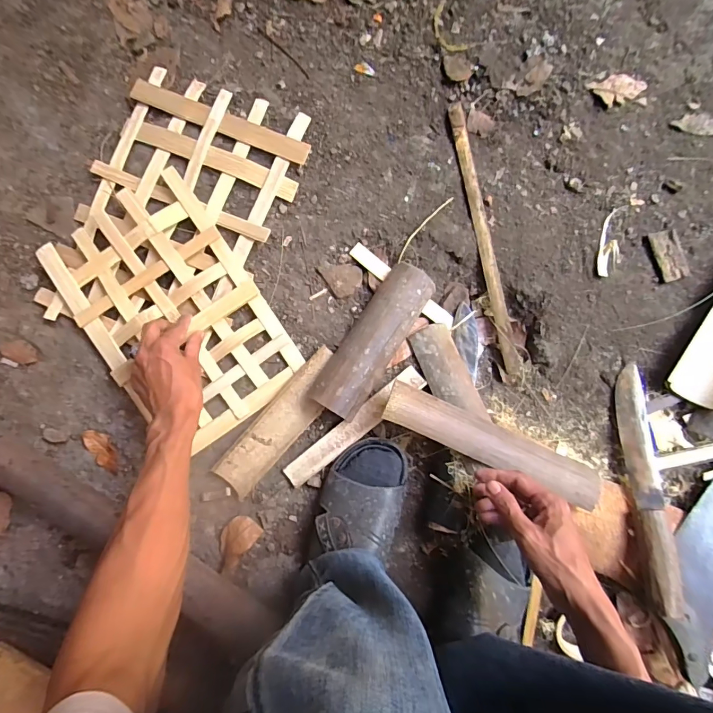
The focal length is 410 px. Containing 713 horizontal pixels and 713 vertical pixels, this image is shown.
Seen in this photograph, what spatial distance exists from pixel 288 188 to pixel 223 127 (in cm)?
12.5

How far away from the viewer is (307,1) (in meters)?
0.591

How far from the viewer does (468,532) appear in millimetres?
530

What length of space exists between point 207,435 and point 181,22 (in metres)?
0.620

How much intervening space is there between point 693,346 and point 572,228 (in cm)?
23.9

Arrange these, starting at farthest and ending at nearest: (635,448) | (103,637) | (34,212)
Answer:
(34,212)
(635,448)
(103,637)

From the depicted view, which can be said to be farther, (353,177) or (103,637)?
(353,177)

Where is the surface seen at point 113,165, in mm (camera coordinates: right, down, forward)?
(-346, -272, 578)

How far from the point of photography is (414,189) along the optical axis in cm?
58.6

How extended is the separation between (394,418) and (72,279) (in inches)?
18.93

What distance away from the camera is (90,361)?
1.902ft

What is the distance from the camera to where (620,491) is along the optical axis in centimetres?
53.5

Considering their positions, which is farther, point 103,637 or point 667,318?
point 667,318

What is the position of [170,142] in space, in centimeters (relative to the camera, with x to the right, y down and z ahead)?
(-26.6, -30.4, 57.8)

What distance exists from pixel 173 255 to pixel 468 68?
1.612ft

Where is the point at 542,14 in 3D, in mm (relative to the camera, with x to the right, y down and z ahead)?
(262, -480, 570)

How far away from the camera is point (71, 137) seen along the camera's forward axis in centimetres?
59.7

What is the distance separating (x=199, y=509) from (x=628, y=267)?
689 millimetres

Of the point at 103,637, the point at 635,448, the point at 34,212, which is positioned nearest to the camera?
the point at 103,637

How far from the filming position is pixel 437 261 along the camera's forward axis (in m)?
0.592

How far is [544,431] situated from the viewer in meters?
0.559

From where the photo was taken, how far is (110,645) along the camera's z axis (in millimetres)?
283

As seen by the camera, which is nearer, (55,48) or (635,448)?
(635,448)
